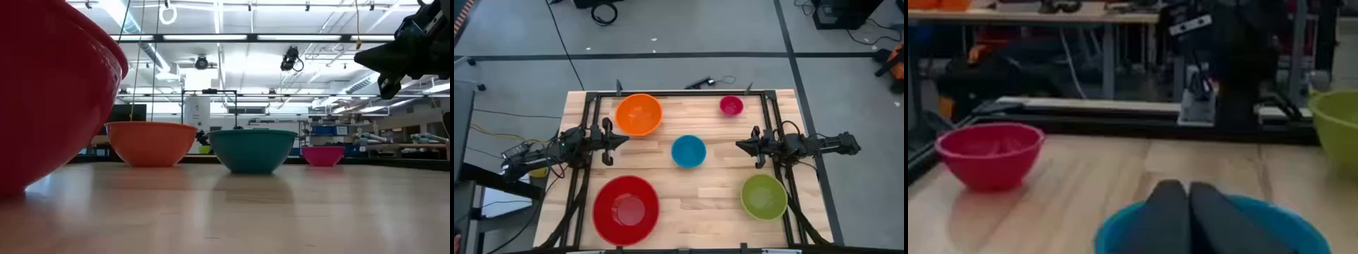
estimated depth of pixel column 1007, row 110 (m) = 0.844
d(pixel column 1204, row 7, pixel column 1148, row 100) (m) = 2.749
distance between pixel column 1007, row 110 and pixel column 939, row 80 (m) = 1.873
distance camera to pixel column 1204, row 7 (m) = 0.654
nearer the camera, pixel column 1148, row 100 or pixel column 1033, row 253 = pixel column 1033, row 253
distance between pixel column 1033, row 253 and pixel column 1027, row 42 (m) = 2.745
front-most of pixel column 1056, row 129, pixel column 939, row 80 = pixel column 1056, row 129
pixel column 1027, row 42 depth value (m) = 3.124
